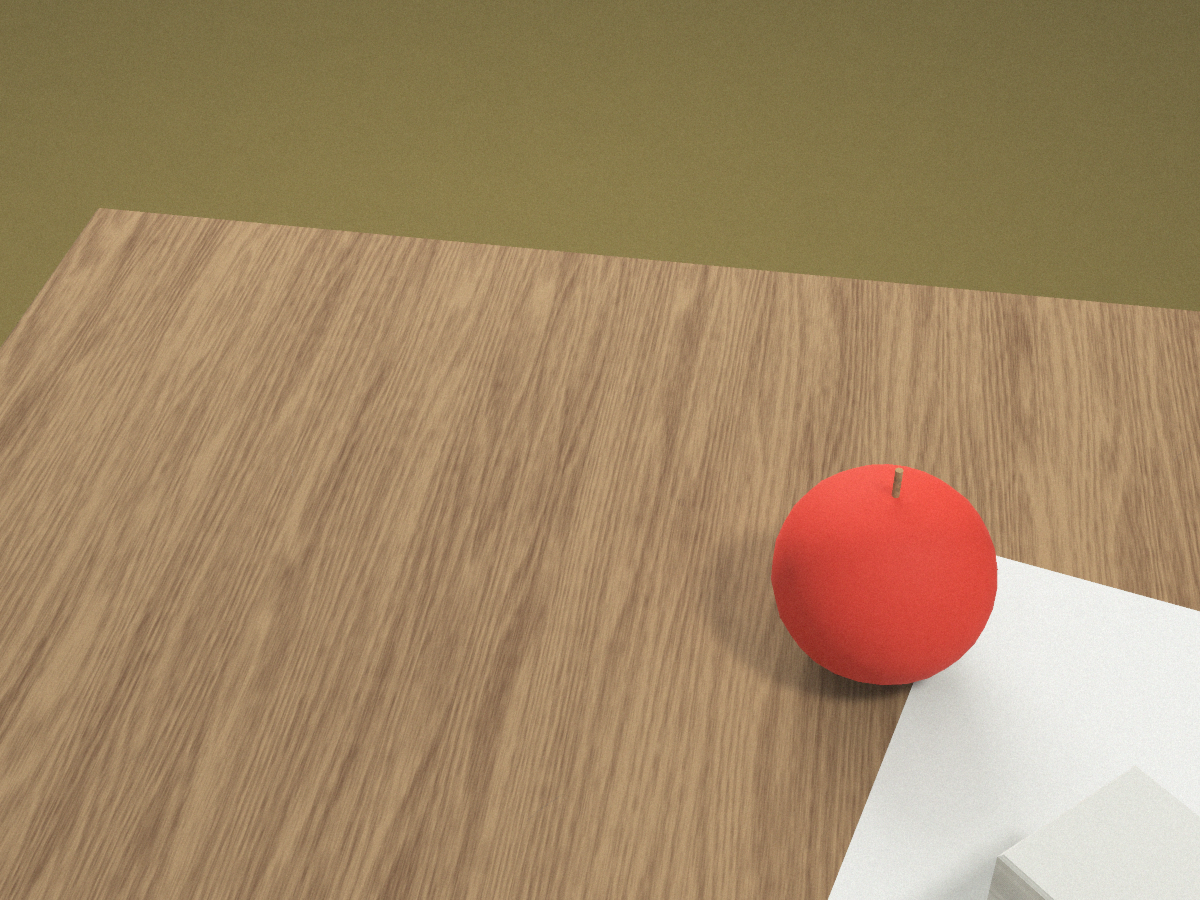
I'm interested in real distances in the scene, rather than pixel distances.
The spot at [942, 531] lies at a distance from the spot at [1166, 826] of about 11.7 centimetres.
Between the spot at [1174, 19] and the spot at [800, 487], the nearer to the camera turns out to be the spot at [800, 487].
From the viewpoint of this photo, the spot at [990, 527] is 65.8 centimetres away.
